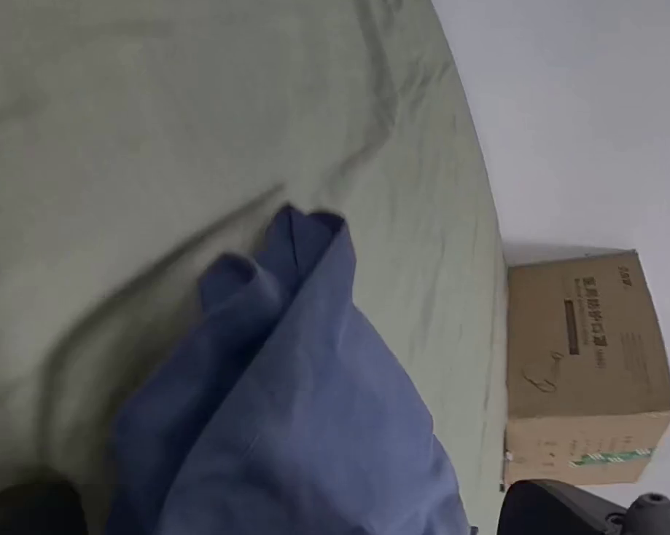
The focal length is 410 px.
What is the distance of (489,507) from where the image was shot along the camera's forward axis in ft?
2.302

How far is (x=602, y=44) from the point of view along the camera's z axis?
82.4 centimetres

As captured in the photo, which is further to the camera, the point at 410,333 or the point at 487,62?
the point at 487,62

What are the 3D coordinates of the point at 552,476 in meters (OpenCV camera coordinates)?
(0.752, 0.680, 1.162)

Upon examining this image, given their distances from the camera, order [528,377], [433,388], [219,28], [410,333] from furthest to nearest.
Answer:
[528,377] > [433,388] > [410,333] > [219,28]

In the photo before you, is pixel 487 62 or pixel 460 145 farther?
pixel 487 62

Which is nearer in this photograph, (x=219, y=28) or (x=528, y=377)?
(x=219, y=28)

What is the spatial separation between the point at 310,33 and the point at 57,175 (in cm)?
18.8

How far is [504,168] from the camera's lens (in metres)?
1.160

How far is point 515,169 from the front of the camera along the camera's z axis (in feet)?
3.782

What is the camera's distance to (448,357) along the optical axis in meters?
0.399

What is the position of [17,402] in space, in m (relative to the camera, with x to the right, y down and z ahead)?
(-0.062, 0.026, 0.062)

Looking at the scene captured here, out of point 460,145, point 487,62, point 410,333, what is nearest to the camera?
point 410,333

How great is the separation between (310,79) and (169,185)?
128 mm

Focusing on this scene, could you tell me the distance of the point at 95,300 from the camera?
8.4cm

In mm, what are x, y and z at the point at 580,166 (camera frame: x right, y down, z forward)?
(727, -306, 1079)

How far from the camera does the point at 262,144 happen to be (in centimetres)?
15.8

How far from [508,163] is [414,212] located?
3.149 ft

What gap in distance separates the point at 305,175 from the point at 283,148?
0.018m

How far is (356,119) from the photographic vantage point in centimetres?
25.6

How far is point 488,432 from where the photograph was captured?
0.655 meters

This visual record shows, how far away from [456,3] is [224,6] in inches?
38.25

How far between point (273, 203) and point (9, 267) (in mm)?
104
